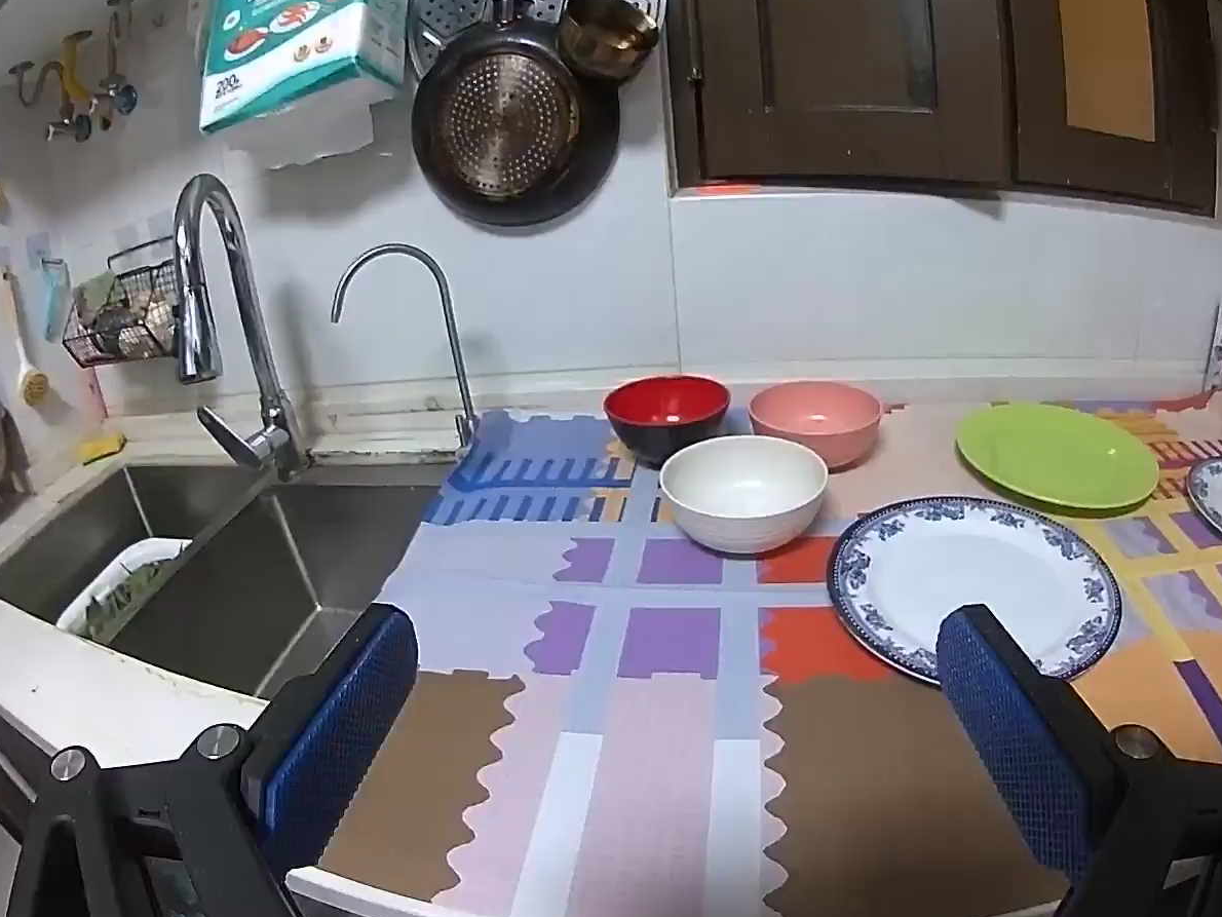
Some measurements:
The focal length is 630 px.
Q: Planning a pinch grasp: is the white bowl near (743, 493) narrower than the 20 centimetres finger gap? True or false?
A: True.
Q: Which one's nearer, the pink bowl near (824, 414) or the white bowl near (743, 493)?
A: The white bowl.
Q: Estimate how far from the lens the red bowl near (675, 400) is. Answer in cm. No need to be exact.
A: About 61 centimetres.
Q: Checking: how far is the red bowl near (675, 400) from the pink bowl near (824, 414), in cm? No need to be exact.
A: About 14 centimetres.
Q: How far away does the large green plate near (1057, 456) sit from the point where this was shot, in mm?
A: About 527 millimetres.
